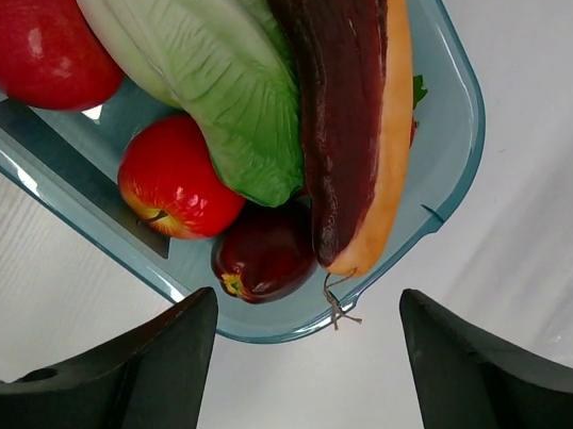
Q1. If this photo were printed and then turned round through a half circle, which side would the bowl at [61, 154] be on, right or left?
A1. right

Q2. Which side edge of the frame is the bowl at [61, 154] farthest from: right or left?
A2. right

